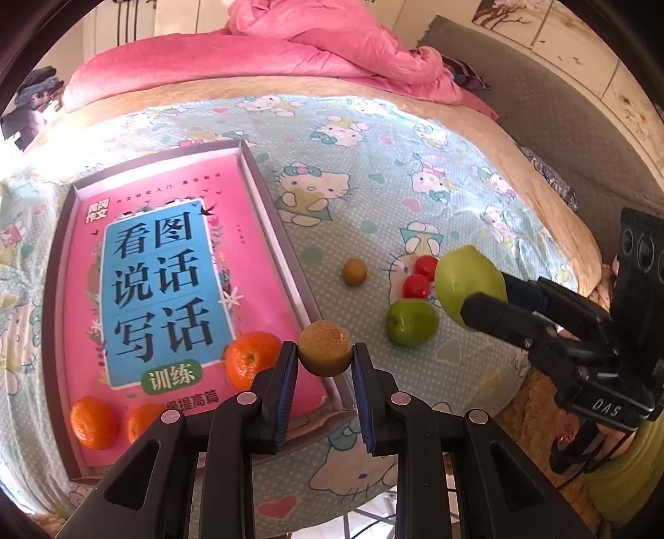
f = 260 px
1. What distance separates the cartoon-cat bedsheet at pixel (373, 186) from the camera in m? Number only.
0.32
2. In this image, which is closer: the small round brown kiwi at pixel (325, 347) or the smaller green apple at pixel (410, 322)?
small round brown kiwi
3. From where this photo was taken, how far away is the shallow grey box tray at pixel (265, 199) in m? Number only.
0.22
